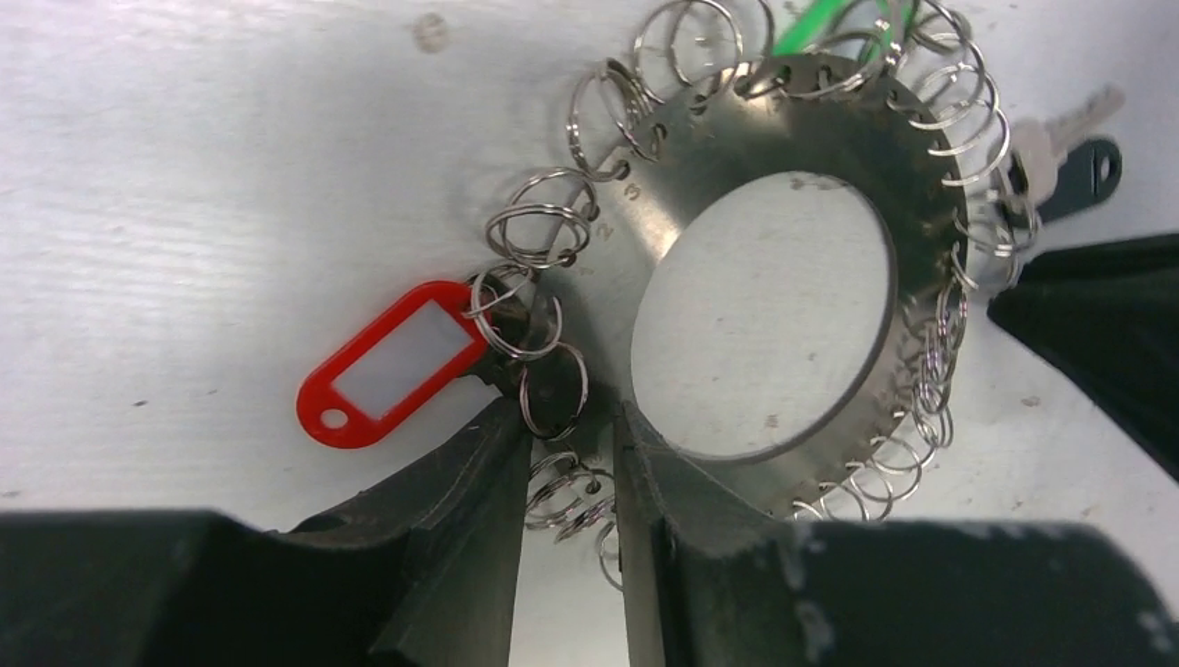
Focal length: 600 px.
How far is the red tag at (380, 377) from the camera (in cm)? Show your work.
Real size ≈ 4.6 cm
Endpoints: (310, 436), (469, 305)
Apparent size = √((469 - 310)² + (436 - 305)²) = 206 px
Depth = focal length · real size / apparent size = 600 · 4.6 / 206 = 13.4 cm
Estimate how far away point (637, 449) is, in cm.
10.5
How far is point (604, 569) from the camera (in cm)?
18.3
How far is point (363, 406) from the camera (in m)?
0.138
